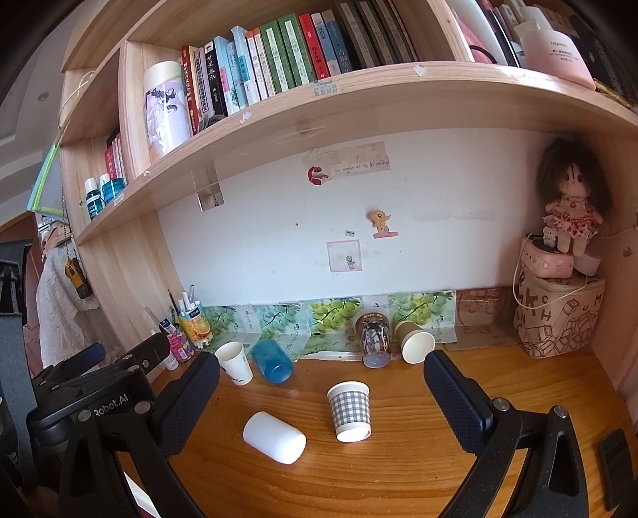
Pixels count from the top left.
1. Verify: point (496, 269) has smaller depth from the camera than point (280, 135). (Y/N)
N
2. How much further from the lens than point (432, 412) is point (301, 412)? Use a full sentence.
The depth of point (301, 412) exceeds that of point (432, 412) by 7.3cm.
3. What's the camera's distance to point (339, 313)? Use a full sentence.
Point (339, 313) has a depth from the camera of 59.8cm.
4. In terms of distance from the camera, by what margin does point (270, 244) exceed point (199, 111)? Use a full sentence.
The range offset of point (270, 244) beyond point (199, 111) is 27.7cm.
